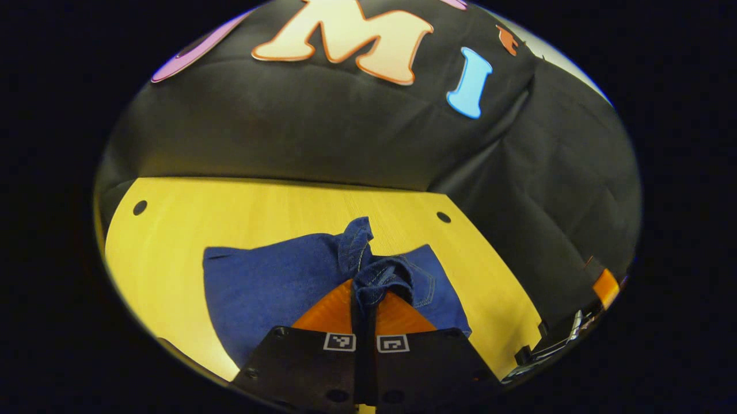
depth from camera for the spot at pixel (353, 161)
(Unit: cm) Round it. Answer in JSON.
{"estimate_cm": 46}
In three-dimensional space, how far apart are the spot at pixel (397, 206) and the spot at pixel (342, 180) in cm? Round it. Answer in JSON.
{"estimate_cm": 18}
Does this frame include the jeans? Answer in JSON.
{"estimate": true}
